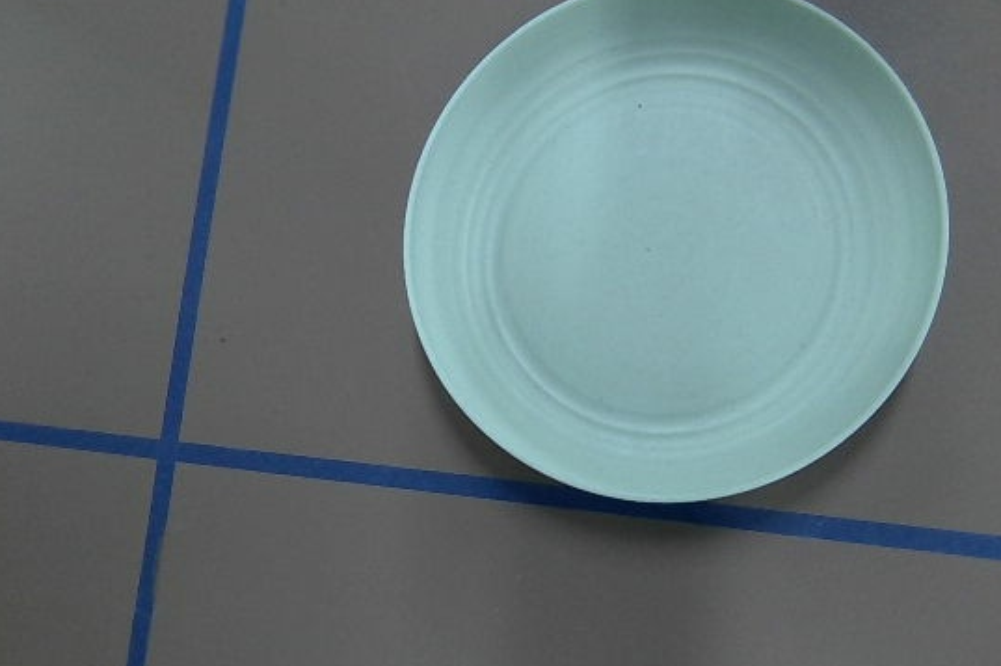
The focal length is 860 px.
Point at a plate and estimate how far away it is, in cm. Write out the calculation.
Position in the image: (678, 227)
Edges: (404, 248), (946, 248)
Size in the image = 946 - 404 = 542 px
True size: about 23.0 cm
Distance from the camera = focal length * true size / size in the image = 860 * 23.0 / 542 = 36.5 cm
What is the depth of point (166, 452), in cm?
43.1
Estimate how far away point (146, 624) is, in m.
0.426
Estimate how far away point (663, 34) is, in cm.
38.9
